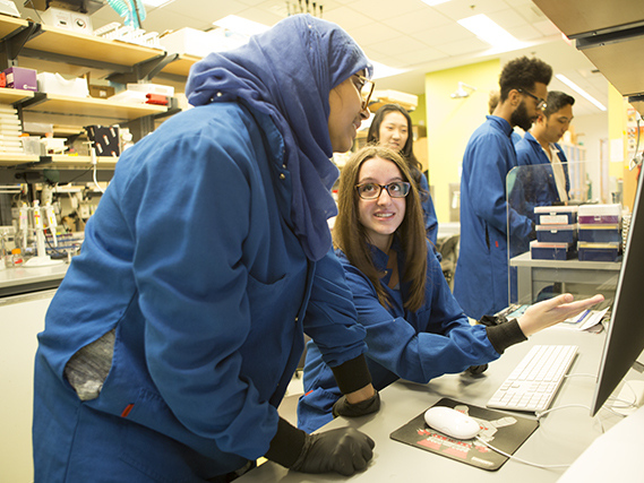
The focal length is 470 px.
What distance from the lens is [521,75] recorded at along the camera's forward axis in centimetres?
239

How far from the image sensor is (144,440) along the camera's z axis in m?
0.73

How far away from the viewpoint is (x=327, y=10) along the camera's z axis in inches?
209

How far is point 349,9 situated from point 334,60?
4.98m

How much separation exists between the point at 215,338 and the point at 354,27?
5.89 m

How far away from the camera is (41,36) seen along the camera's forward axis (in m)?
3.10

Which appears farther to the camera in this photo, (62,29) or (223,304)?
(62,29)

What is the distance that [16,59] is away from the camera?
3.16 metres

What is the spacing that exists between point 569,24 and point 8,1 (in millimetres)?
3271

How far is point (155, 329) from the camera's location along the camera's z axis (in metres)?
0.62

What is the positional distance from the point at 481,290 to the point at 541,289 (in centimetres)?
42

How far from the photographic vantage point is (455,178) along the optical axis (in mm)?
7656

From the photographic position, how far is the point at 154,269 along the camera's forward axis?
0.61m

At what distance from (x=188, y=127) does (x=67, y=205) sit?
7.36m

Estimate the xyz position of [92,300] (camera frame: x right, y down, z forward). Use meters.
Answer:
(-0.35, 0.09, 0.73)

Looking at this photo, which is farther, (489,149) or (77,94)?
(77,94)

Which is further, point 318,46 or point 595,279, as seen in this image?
point 595,279

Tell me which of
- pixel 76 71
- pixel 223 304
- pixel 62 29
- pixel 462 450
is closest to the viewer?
pixel 223 304

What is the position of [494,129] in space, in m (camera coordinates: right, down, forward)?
(0.87, -0.57, 2.35)

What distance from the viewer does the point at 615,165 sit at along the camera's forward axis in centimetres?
642

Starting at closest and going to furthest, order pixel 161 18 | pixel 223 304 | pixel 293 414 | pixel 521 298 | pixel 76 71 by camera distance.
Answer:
pixel 223 304 → pixel 293 414 → pixel 521 298 → pixel 76 71 → pixel 161 18

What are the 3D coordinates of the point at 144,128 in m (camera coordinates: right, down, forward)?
(-1.48, -0.95, 3.97)

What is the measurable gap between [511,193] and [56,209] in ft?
10.1
